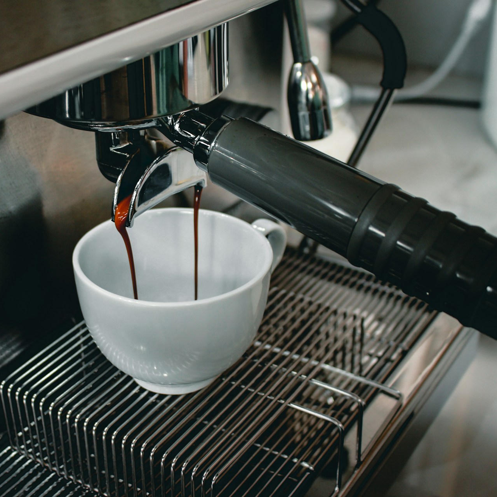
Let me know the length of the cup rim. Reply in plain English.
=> I make the cup rim about 8.2 cm.
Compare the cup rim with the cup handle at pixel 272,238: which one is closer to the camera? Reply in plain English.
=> The cup rim is closer.
